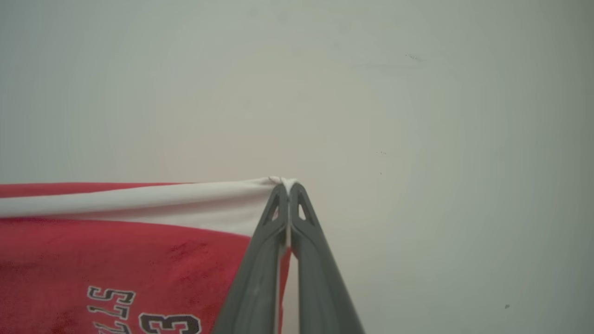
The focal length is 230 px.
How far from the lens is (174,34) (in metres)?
0.291

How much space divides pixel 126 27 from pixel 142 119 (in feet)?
0.430

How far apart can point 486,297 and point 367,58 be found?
0.327 meters

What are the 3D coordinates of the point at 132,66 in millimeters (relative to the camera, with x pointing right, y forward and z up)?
(-222, 296, 160)

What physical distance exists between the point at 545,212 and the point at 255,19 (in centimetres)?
43.4

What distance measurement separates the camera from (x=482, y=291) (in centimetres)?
26.5

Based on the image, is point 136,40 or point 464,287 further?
point 136,40

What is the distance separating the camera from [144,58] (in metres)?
0.293

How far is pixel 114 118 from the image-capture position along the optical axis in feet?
0.992

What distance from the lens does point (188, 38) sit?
290mm

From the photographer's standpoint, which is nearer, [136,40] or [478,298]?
[478,298]

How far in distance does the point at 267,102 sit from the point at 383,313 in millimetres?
300

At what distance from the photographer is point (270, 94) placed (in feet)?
0.933

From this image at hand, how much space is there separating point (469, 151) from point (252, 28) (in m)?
0.310

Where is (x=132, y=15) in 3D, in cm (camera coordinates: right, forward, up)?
(-22.6, 29.5, 23.2)

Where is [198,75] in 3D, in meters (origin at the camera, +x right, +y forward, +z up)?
(-0.128, 0.290, 0.141)

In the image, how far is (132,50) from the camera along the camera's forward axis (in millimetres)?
295

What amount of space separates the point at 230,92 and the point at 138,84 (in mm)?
130

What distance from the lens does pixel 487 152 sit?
0.845 feet

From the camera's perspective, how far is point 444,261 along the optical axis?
0.268 meters
